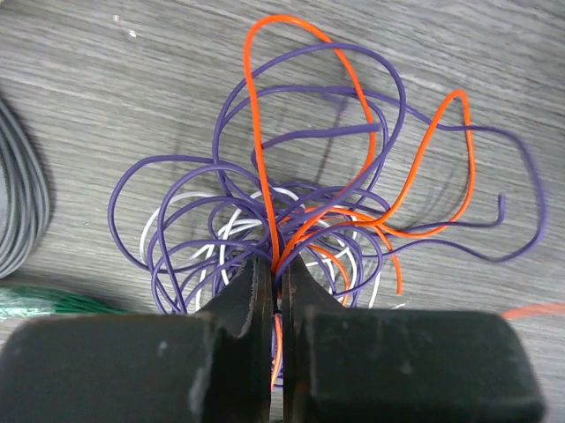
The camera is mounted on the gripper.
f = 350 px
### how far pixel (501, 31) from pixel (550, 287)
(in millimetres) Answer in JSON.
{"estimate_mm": 144}

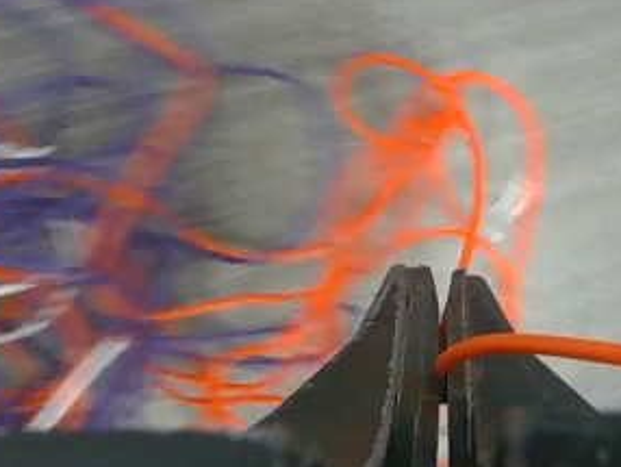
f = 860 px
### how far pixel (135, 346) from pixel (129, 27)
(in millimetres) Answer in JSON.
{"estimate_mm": 82}

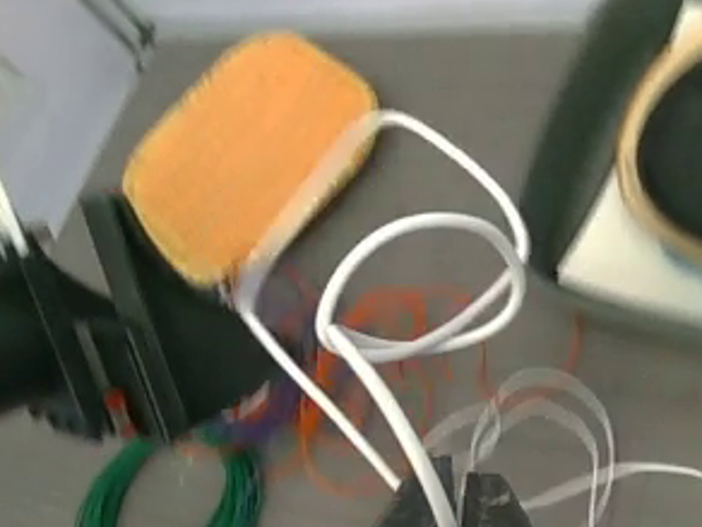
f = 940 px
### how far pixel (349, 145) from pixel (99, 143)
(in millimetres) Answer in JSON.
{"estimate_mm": 310}

